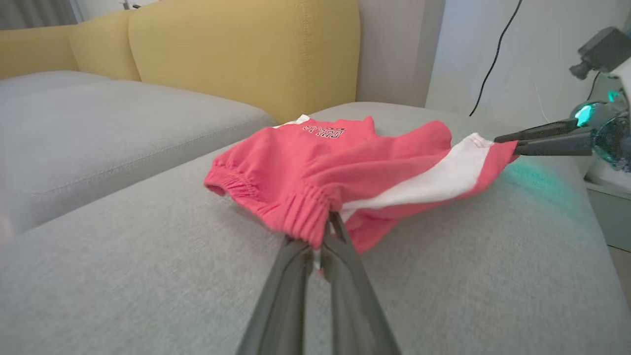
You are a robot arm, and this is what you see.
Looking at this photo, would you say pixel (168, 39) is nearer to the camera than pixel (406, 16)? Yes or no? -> no
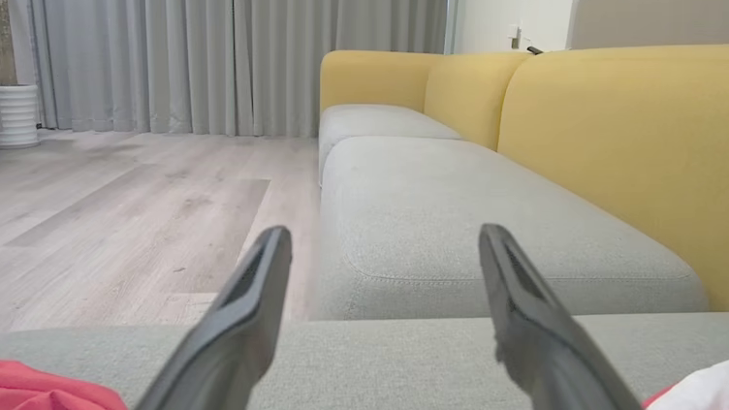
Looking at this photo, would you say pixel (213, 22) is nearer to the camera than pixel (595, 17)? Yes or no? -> no
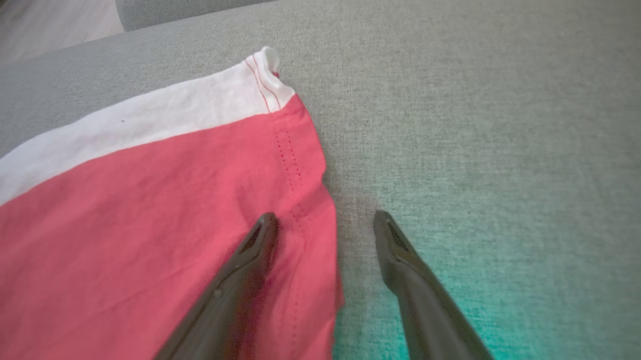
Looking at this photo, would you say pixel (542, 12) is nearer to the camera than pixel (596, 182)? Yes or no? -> no
